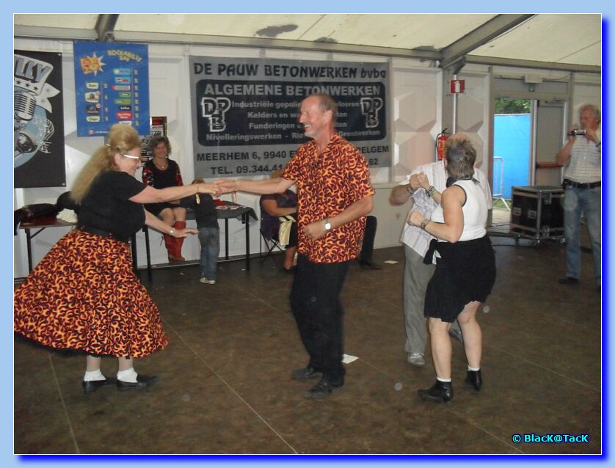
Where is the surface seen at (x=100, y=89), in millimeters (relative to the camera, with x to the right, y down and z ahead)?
(-2434, -1693, 7215)

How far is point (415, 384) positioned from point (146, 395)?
68.6 inches

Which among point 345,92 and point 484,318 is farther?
point 345,92

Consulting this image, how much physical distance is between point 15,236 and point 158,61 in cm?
268

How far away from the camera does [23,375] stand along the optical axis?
4.27 meters

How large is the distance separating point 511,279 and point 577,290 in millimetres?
731

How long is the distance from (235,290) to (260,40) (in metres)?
3.30

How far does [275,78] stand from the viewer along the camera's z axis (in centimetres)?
820

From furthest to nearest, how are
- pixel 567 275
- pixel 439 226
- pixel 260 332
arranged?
1. pixel 567 275
2. pixel 260 332
3. pixel 439 226

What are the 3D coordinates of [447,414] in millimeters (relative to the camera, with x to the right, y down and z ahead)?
(816, 1051, 3586)

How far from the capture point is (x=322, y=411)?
3.65m

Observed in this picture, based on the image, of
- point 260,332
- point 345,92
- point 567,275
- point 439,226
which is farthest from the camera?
point 345,92

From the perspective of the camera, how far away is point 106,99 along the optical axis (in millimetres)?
7262

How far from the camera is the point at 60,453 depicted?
3211 mm

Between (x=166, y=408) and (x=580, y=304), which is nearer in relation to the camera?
(x=166, y=408)

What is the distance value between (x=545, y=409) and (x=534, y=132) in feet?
28.4

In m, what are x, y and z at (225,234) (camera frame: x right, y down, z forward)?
(-1.06, 0.00, 7.96)

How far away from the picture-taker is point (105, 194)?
3594 mm

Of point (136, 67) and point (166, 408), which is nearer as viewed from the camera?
point (166, 408)

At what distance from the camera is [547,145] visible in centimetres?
1153

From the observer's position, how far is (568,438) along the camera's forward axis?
3287 millimetres

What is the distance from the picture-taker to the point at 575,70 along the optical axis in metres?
11.0

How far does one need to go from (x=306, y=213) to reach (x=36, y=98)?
4.63m
